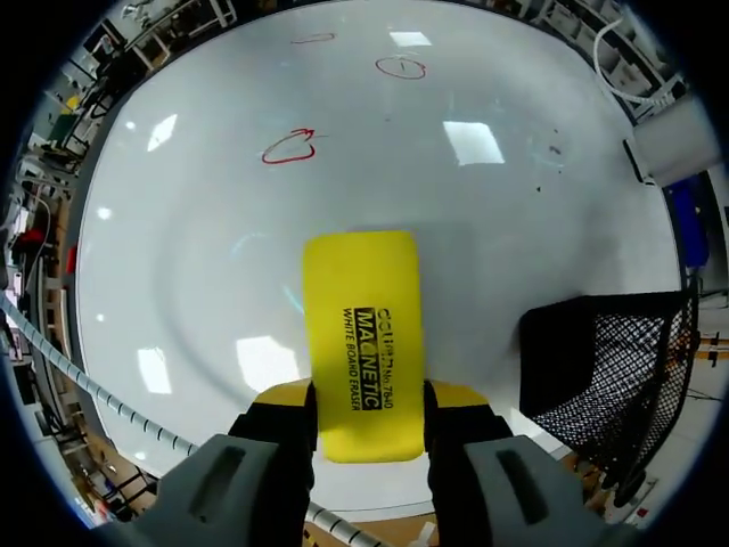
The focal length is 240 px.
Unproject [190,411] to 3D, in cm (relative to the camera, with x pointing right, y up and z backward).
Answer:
(-13.0, -9.6, -11.7)

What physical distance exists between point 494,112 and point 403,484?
27.5cm

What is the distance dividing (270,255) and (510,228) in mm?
143

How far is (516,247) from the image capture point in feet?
0.411

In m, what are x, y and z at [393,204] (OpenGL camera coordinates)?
(0.013, 0.041, -0.128)

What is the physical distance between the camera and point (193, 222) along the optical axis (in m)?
0.129

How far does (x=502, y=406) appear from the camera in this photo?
0.383 feet

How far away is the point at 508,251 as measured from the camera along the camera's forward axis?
0.411ft

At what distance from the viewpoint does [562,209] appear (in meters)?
0.128

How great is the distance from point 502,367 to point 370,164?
0.143 meters

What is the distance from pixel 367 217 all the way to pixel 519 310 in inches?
4.11

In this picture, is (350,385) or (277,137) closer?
(350,385)

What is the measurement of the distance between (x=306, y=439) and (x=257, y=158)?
15.8 centimetres

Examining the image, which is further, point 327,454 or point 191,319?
point 191,319

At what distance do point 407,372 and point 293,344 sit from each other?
66 millimetres

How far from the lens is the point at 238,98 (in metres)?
0.140

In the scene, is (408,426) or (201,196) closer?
(408,426)

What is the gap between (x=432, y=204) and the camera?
0.128 m

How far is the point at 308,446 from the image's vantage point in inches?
2.50

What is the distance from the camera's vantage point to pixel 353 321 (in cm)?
8.8

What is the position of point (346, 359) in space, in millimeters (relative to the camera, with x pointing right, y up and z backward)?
(-9, -30, -87)
